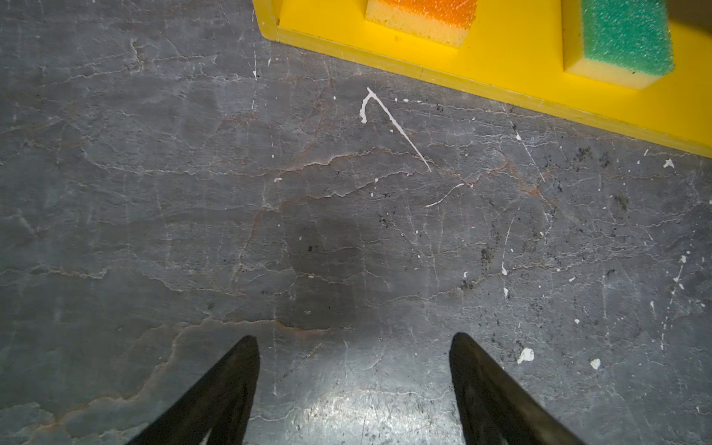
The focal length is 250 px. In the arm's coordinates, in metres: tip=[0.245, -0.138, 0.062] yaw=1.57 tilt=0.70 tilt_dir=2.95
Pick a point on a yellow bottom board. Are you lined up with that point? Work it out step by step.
Yellow bottom board: at (505, 65)
Where the gripper would land if it went straight down: (338, 324)
Gap right in the picture ≈ 0.117 m
Gap up in the picture ≈ 0.164 m
Picture right, in the arm's axes = (cos(yaw), sin(yaw)) = (cos(1.57), sin(1.57)) = (0.001, 1.000)
Picture up, in the arm's axes = (-sin(yaw), cos(yaw)) = (-1.000, 0.001)
Move = gap right × picture right + gap up × picture up = 0.117 × (0.001, 1.000) + 0.164 × (-1.000, 0.001) = (-0.164, 0.117) m
Goal = tip + move = (0.245, -0.138) + (-0.164, 0.117) = (0.081, -0.021) m
Length of the move = √((-0.164)² + 0.117²) = 0.201 m
Lined up (within 0.02 m)? 0.201 ≥ 0.02, so no
